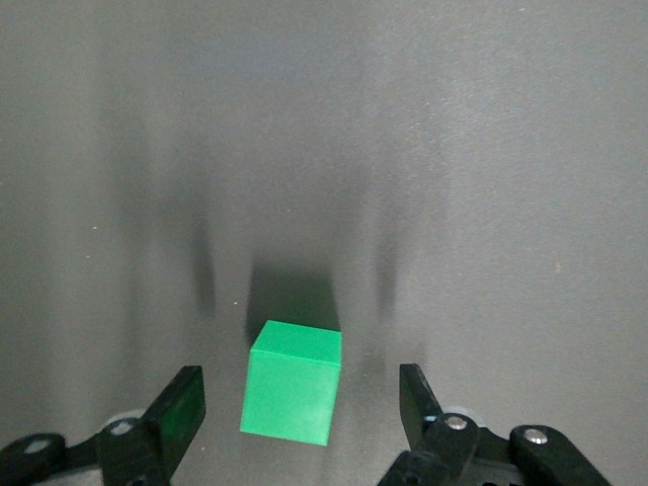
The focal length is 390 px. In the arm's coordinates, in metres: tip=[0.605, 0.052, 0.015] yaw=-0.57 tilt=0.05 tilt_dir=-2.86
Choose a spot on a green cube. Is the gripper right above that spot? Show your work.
Green cube: pixel (296, 359)
Spot straight below the gripper: (302, 395)
Offset right in the image ≈ -0.001 m
Offset up in the image ≈ 0.022 m
Image right, in the arm's axes = (cos(yaw), sin(yaw)) = (cos(-0.57), sin(-0.57)) = (0.842, -0.540)
Image up, in the arm's axes = (-sin(yaw), cos(yaw)) = (0.540, 0.842)
Move = offset right · image right + offset up · image up = -0.001 · (0.842, -0.540) + 0.022 · (0.540, 0.842) = (0.011, 0.019) m
Goal = tip + move = (0.605, 0.052) + (0.011, 0.019) = (0.616, 0.071) m
Length of the move = √(0.011² + 0.019²) = 0.022 m
Lined up (within 0.02 m)? 0.022 ≥ 0.02, so no
